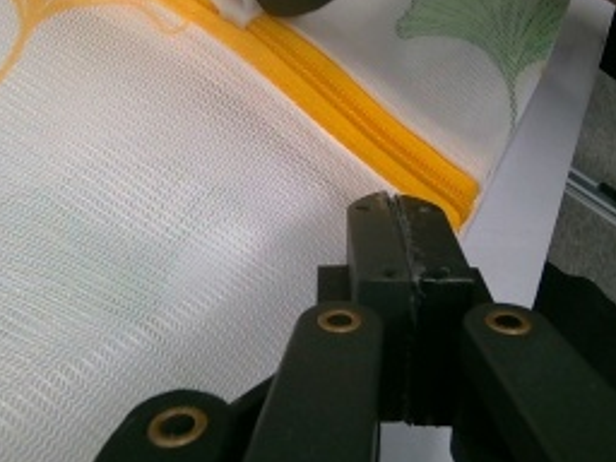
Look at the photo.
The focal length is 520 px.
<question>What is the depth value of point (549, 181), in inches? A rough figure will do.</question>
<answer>The z-distance from the camera to point (549, 181) is 6 inches.</answer>
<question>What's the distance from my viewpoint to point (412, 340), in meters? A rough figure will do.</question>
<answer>The z-distance from the camera to point (412, 340) is 0.07 meters.</answer>
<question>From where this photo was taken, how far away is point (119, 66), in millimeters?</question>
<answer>In camera coordinates, point (119, 66) has a depth of 114 millimeters.</answer>
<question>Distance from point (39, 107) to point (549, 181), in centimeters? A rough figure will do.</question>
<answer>As the crow flies, point (549, 181) to point (39, 107) is 13 centimeters.</answer>
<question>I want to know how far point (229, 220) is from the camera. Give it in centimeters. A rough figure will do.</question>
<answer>The camera is separated from point (229, 220) by 11 centimeters.</answer>
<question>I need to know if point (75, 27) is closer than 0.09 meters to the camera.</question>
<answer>no</answer>
